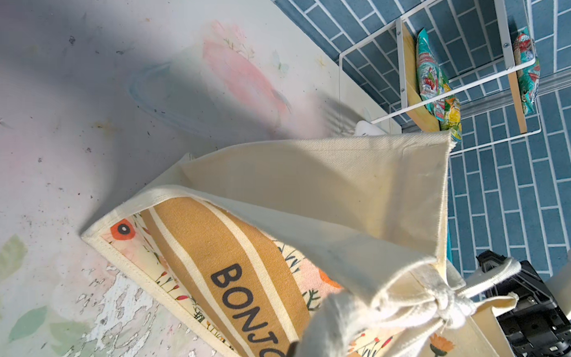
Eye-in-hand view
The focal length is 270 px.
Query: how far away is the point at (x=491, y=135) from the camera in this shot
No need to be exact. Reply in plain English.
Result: 78 cm or so.
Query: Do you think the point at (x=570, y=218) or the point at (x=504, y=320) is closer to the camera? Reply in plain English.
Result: The point at (x=504, y=320) is closest.
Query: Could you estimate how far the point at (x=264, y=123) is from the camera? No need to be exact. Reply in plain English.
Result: Maybe 48 cm.
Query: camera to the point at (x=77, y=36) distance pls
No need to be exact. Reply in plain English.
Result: About 31 cm.
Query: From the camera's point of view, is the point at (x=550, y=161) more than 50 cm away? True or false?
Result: true
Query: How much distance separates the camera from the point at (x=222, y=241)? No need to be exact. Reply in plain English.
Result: It's about 20 cm away.
